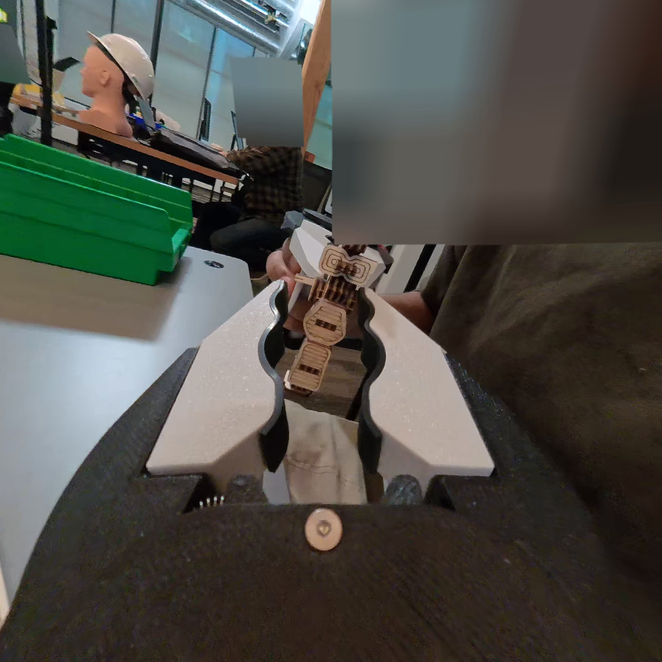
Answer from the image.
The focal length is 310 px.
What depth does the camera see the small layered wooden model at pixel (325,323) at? 14.0 cm
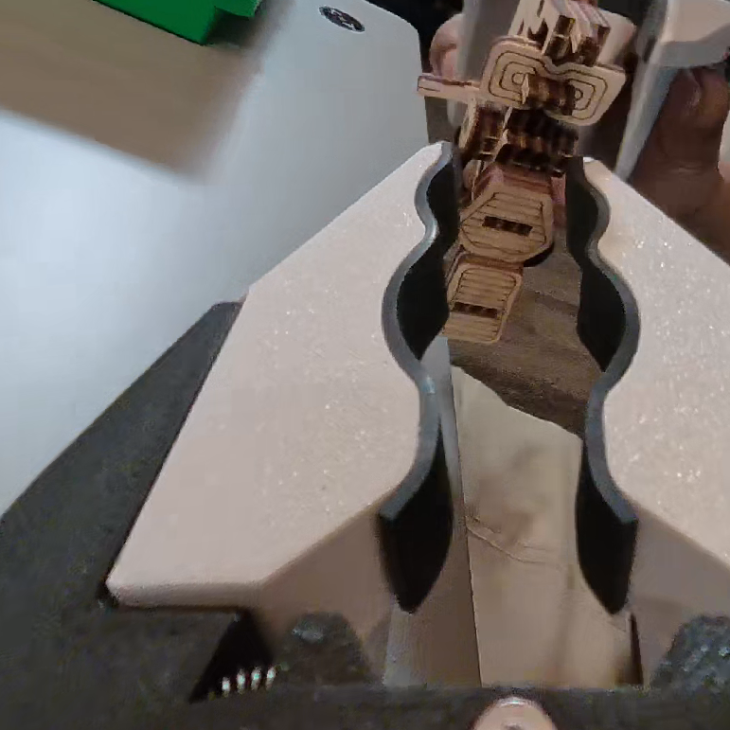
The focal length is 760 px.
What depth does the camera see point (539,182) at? 13.6 cm
